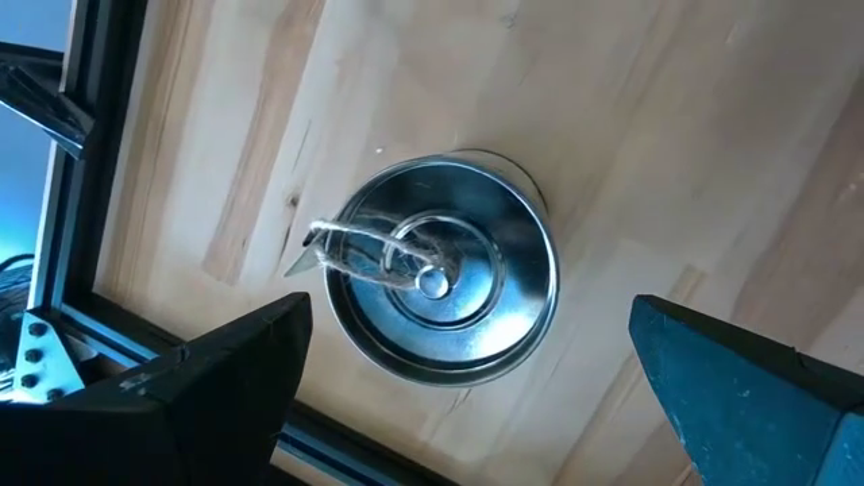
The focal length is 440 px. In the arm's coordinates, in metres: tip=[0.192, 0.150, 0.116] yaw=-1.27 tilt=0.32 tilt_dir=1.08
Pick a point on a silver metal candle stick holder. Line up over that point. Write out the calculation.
Silver metal candle stick holder: at (446, 286)
Spot straight below the gripper: (490, 293)
Error right in the picture ≈ -0.014 m
Error up in the picture ≈ 0.003 m
Picture right, in the arm's axes = (cos(yaw), sin(yaw)) = (cos(-1.27), sin(-1.27)) = (0.296, -0.955)
Picture up, in the arm's axes = (-sin(yaw), cos(yaw)) = (0.955, 0.296)
Move = error right * picture right + error up * picture up = -0.014 * (0.296, -0.955) + 0.003 * (0.955, 0.296) = (-0.001, 0.014) m
New position = tip + move = (0.192, 0.150) + (-0.001, 0.014) = (0.191, 0.164) m
Distance to move = sqrt((-0.001)^2 + 0.014^2) = 0.014 m
Already lined up (within 0.02 m)? 0.014 < 0.02, so yes
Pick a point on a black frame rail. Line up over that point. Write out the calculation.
Black frame rail: at (81, 149)
Spot straight below the gripper: (490, 293)
Error right in the picture ≈ -0.224 m
Error up in the picture ≈ 0.058 m
Picture right, in the arm's axes = (cos(yaw), sin(yaw)) = (cos(-1.27), sin(-1.27)) = (0.296, -0.955)
Picture up, in the arm's axes = (-sin(yaw), cos(yaw)) = (0.955, 0.296)
Move = error right * picture right + error up * picture up = -0.224 * (0.296, -0.955) + 0.058 * (0.955, 0.296) = (-0.011, 0.231) m
New position = tip + move = (0.192, 0.150) + (-0.011, 0.231) = (0.181, 0.381) m
Distance to move = sqrt((-0.011)^2 + 0.231^2) = 0.231 m
Already lined up (within 0.02 m)? 0.231 >= 0.02, so no
